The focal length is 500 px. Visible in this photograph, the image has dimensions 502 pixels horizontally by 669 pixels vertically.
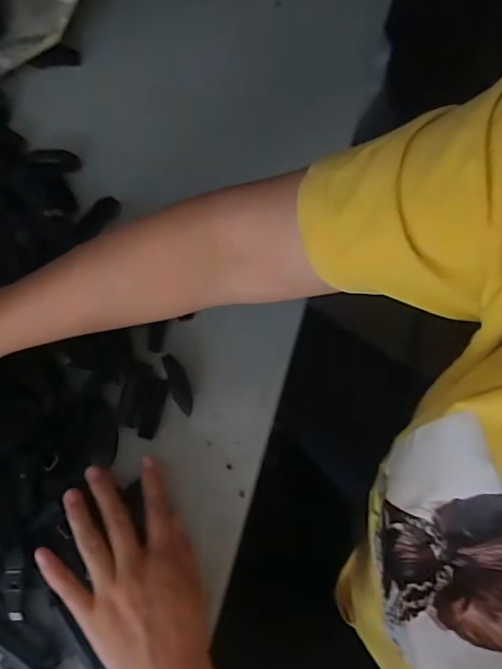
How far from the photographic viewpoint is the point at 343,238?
0.258 meters

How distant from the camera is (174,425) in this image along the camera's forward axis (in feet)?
1.303

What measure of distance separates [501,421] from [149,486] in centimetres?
22.9

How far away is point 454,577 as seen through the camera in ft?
0.855

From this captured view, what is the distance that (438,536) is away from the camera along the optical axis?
27.4cm

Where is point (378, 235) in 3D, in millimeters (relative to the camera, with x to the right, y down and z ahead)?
(54, -42, 254)

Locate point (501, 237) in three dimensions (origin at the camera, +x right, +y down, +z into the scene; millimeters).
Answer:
(101, -37, 237)

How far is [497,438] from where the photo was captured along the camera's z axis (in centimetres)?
25.3

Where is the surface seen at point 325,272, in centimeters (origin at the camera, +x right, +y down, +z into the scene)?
(3.3, -2.8, 27.4)

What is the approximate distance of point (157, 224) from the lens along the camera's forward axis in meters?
0.309

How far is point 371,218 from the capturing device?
25.3 cm

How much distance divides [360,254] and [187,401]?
0.205 m

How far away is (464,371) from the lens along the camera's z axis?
0.314m

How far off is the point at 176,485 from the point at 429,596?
0.622 feet

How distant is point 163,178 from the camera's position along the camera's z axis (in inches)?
20.40

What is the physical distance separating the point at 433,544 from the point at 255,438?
0.556ft
